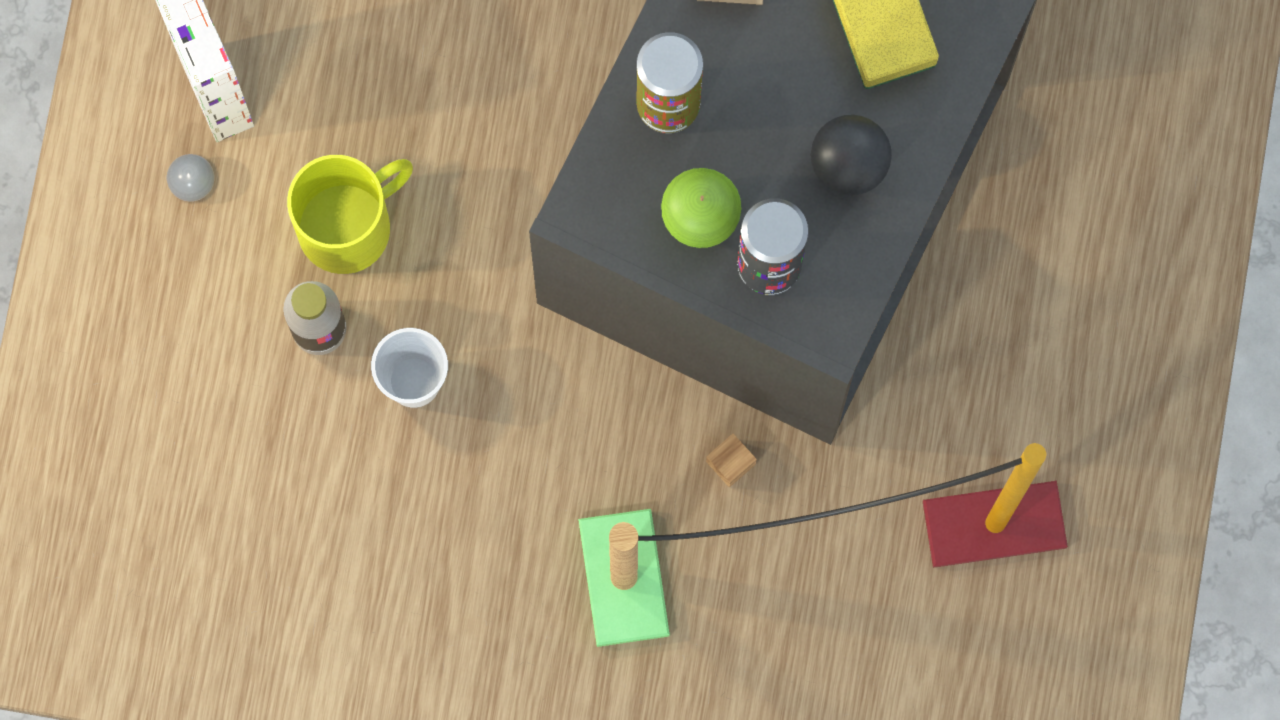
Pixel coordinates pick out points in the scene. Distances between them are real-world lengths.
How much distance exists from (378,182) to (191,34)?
21.3 centimetres

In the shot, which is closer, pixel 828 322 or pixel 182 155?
pixel 828 322

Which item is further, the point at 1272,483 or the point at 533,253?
the point at 1272,483

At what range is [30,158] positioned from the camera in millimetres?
4738

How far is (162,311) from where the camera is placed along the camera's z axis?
3821 millimetres

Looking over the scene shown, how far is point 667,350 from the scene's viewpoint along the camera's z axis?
3739mm

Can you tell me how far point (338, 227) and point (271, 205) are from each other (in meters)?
0.065

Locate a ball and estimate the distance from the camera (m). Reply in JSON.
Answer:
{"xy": [851, 155], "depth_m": 3.470}

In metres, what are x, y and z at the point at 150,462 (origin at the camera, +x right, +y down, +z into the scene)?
(-0.437, 0.092, 3.796)

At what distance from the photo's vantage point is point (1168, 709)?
12.327 ft

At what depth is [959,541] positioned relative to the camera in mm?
3769

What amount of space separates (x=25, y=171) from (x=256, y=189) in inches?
37.66

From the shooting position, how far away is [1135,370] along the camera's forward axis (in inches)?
150.13

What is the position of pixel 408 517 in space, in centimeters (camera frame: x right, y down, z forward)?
(-20.6, 14.0, 378.7)

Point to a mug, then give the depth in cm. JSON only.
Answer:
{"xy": [343, 211], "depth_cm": 383.4}

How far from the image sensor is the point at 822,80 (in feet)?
11.644

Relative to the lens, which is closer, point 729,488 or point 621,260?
point 621,260

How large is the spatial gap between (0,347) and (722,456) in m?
0.656

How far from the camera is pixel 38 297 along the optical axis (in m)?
3.823
